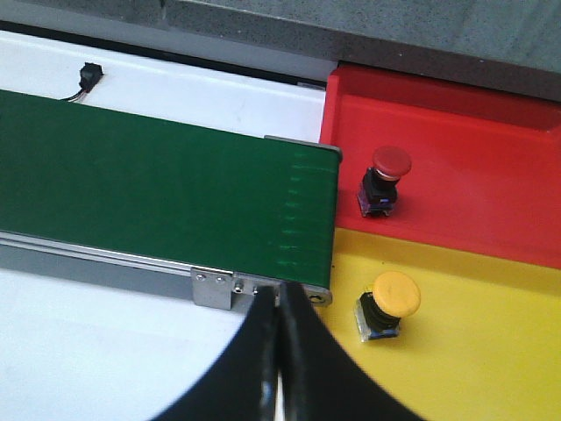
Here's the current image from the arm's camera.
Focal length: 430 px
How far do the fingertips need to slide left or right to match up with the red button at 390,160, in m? 0.102 m right.
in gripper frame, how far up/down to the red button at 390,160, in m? 0.038 m down.
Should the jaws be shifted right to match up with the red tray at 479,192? Yes.
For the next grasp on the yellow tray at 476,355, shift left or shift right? Right.
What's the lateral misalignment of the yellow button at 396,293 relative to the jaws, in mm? 88 mm right.
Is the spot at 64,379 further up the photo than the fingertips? No.
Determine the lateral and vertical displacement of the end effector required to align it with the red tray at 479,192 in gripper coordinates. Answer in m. 0.227 m right and 0.096 m down.
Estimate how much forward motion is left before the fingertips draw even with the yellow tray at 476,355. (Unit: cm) Roughly 21.7 cm.
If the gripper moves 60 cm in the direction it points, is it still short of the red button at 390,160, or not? No.
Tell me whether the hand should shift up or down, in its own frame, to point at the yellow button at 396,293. Down.
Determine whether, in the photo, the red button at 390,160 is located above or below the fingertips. Above.
